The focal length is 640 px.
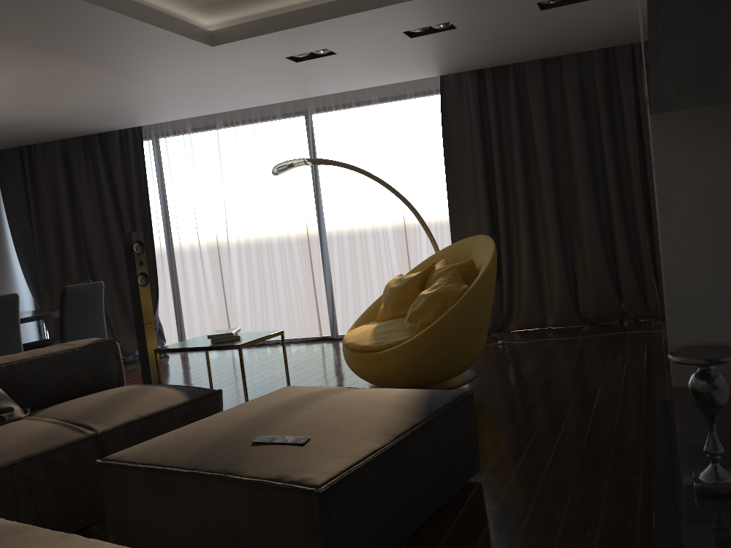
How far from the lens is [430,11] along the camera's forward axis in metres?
4.16

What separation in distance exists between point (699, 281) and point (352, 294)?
4.73 metres

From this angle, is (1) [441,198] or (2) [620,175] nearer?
(2) [620,175]

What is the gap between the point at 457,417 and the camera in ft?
8.49

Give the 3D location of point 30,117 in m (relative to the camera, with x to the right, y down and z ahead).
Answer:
(-3.04, -1.44, 6.26)

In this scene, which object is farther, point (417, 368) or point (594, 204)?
point (594, 204)

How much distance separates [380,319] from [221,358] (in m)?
2.51

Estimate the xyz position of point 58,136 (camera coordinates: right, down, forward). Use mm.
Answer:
(-3247, -1473, 7266)

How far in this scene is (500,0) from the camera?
13.3 ft

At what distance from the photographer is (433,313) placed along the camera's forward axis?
13.5 feet

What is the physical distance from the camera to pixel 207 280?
7497 millimetres

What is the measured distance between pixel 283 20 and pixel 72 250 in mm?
4636

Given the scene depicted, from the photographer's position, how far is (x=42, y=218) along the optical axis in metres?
7.99

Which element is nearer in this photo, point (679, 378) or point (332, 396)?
point (332, 396)

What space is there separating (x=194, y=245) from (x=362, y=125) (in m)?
2.38

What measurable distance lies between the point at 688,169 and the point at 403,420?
1.53m

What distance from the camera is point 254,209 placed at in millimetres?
7290

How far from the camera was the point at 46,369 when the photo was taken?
3.53 meters

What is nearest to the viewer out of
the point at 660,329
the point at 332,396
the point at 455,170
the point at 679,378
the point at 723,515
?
the point at 723,515

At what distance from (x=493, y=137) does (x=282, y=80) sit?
77.6 inches

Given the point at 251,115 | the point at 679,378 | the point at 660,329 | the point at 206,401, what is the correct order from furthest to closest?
the point at 251,115
the point at 660,329
the point at 679,378
the point at 206,401

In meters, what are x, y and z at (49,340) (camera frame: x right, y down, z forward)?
(-2.72, 0.57, 5.93)

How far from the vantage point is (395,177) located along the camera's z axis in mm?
6694
